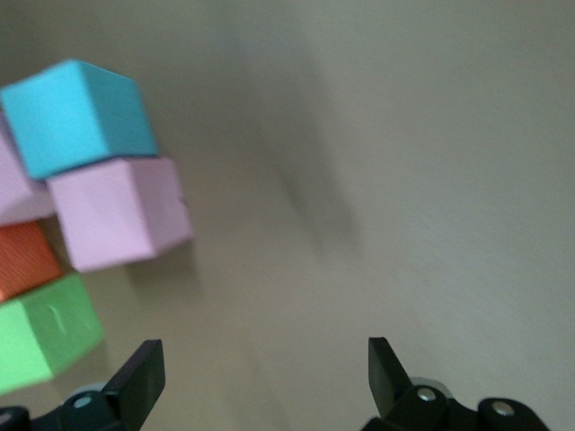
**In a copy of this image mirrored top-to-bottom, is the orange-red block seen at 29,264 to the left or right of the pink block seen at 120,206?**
left

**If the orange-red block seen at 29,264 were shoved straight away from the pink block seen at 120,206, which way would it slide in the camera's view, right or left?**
left

